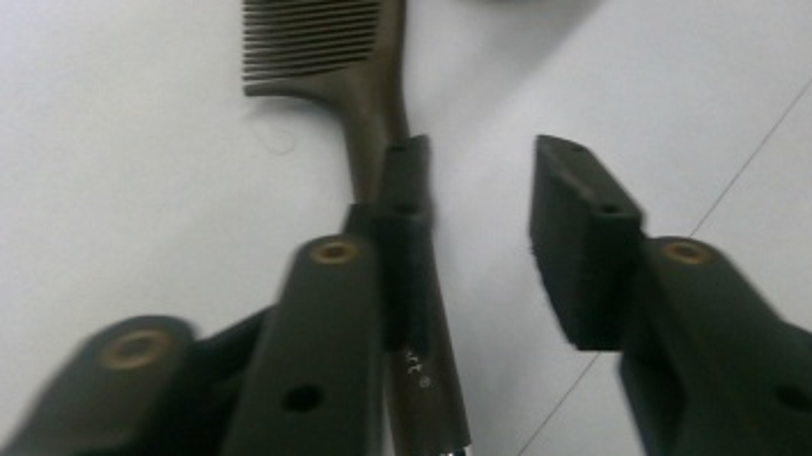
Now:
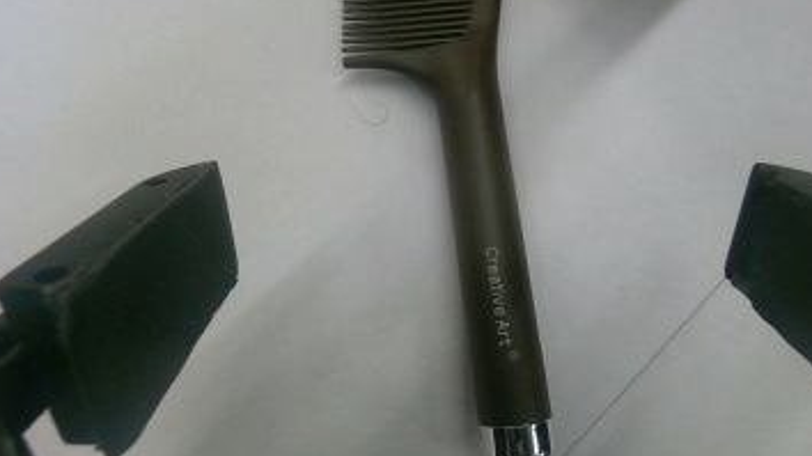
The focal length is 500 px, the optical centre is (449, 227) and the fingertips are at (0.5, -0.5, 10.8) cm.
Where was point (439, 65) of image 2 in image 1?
[343, 89]
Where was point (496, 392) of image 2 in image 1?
[408, 423]
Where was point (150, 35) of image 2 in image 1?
[43, 75]
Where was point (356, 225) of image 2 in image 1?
[265, 258]
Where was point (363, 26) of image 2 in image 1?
[265, 53]
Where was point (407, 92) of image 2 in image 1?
[313, 119]
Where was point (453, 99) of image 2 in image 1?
[357, 123]
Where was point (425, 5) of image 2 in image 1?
[327, 30]
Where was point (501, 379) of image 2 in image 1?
[413, 408]
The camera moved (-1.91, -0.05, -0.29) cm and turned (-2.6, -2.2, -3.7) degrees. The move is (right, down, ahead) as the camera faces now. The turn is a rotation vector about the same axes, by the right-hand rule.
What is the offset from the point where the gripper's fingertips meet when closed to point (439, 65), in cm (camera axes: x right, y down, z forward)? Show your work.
Match in image 1: (343, 89)
Lens distortion: small
With the camera's turn undone = (343, 89) rotated by (2.6, 2.2, 3.7) degrees = (371, 59)
Parallax in x = 371 - 439 = -68 px
Pixels from centre = 371 - 449 = -78 px
Depth = (focal length * move right - pixels from centre * move ahead) / parallax = (500 * (-1.91) - (-78) * (-0.29)) / (-68) = (-955 - 22.62) / (-68) = -977.62 / (-68) = 14.4 cm
Right of the camera = (x - centre x) * depth / focal length = (439 - 449) * 14.4 / 500 = -0.3 cm
Down from the camera = (y - centre y) * depth / focal length = (65 - 227) * 14.4 / 500 = -4.7 cm
From the fingertips = (right, down, depth) - fingertips = (-0.3, -4.7, 14.4) - (0.5, -0.5, 10.8) = (-0.8, -4.2, 3.6) cm
Between the fingers? no
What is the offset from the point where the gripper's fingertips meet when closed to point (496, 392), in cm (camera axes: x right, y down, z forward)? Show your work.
Match in image 1: (408, 423)
Lens distortion: small
With the camera's turn undone = (408, 423) rotated by (2.6, 2.2, 3.7) degrees = (416, 394)
Parallax in x = 416 - 496 = -80 px
Pixels from centre = 416 - 449 = -33 px
Depth = (focal length * move right - pixels from centre * move ahead) / parallax = (500 * (-1.91) - (-33) * (-0.29)) / (-80) = (-955 - 9.57) / (-80) = -964.57 / (-80) = 12.1 cm
Right of the camera = (x - centre x) * depth / focal length = (496 - 449) * 12.1 / 500 = 1.1 cm
Down from the camera = (y - centre y) * depth / focal length = (392 - 227) * 12.1 / 500 = 4.0 cm
From the fingertips = (right, down, depth) - fingertips = (1.1, 4.0, 12.1) - (0.5, -0.5, 10.8) = (0.6, 4.5, 1.3) cm
Between the fingers? no
